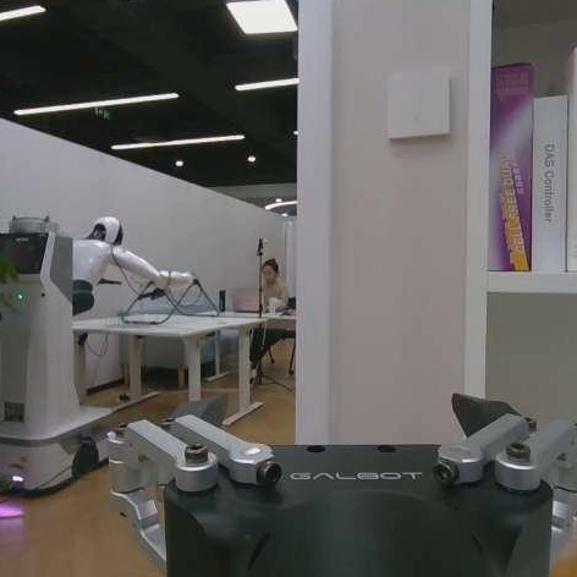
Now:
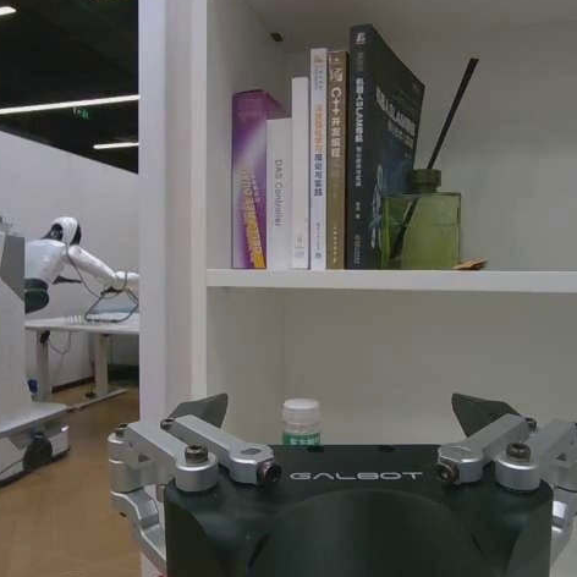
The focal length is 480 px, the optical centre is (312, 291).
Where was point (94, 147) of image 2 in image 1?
[113, 147]
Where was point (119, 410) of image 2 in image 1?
[153, 412]
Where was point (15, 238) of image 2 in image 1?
[63, 239]
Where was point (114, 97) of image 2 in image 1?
[136, 97]
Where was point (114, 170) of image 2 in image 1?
[143, 170]
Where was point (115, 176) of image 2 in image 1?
[145, 176]
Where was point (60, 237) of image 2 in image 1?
[103, 238]
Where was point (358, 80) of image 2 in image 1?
out of view
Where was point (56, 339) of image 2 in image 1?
[94, 341]
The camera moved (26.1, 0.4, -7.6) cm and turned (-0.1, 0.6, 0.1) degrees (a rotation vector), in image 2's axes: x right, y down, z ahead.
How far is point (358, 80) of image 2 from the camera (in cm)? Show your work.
Same point in image 1: out of view, so can't triangulate
Depth ≈ 50.1 cm
